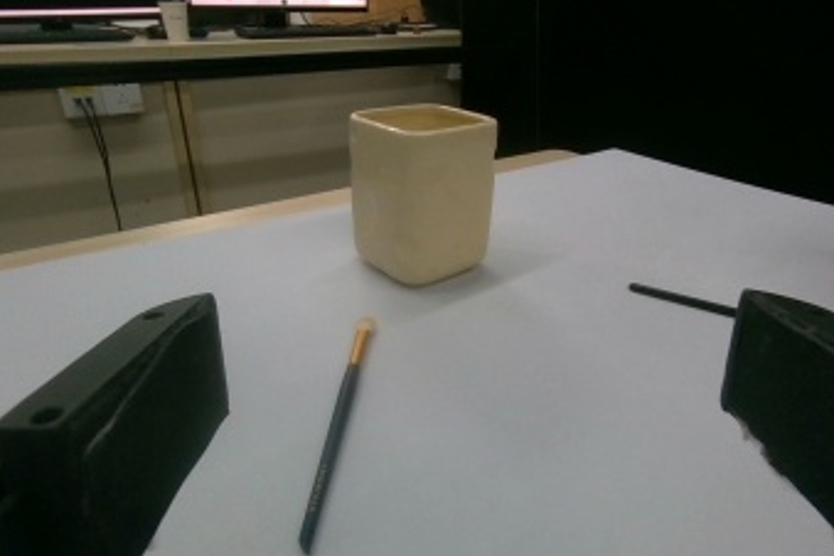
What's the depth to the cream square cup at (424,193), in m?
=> 0.34 meters.
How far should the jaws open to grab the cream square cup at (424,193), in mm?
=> 98 millimeters.
